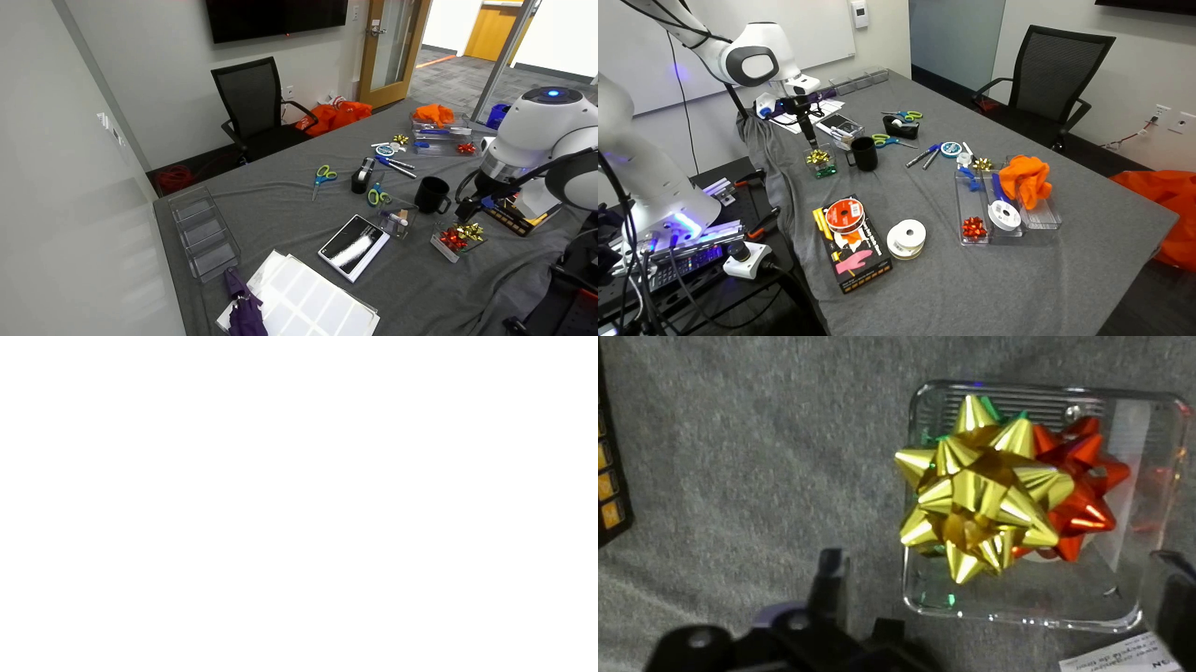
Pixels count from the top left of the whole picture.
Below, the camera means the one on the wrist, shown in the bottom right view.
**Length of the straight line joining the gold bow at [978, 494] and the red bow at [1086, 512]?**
Approximately 5.6 centimeters

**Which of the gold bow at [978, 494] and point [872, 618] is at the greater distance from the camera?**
Point [872, 618]

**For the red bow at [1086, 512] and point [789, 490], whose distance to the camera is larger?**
Point [789, 490]

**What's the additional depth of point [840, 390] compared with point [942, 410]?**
Approximately 8.0 centimeters

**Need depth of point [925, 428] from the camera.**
Approximately 21.5 centimeters

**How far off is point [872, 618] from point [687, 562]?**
Approximately 12.0 centimeters

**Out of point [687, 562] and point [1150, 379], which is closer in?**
Point [1150, 379]

